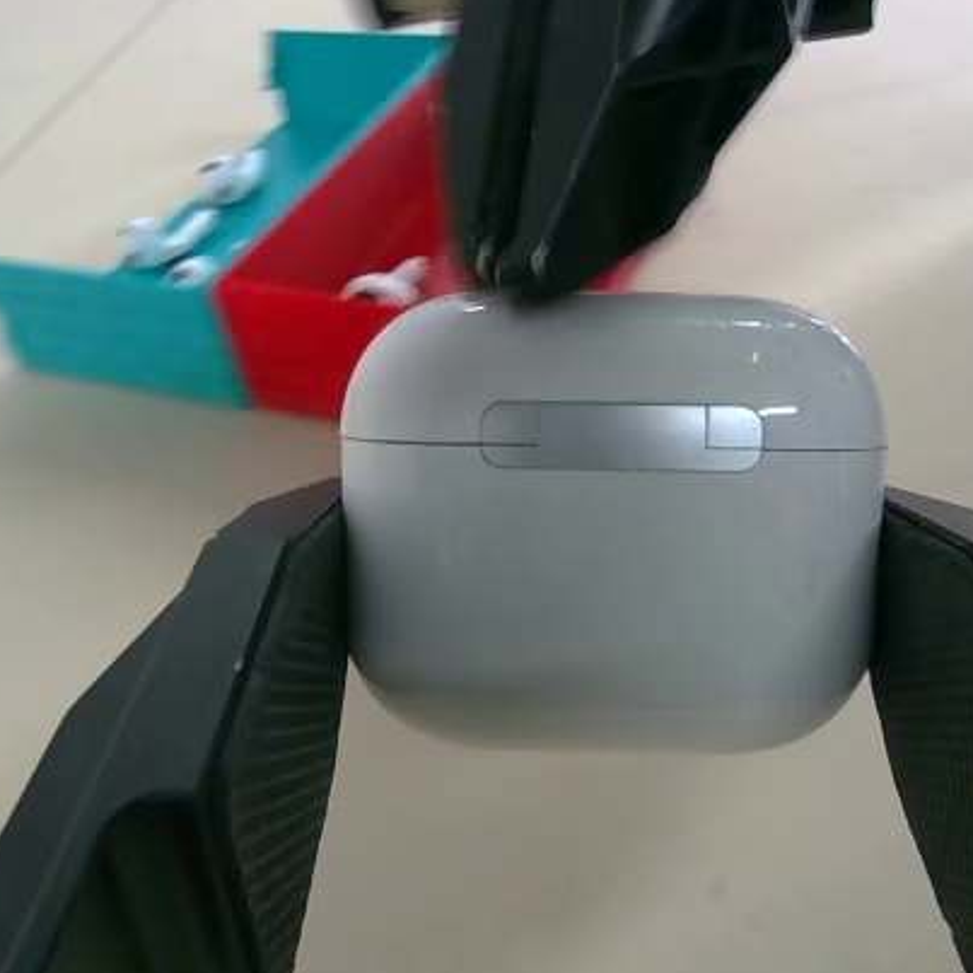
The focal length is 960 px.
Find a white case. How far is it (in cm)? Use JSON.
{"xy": [614, 525], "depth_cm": 8.7}
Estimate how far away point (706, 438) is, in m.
0.085
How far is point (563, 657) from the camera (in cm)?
8.7
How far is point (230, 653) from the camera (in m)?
0.067
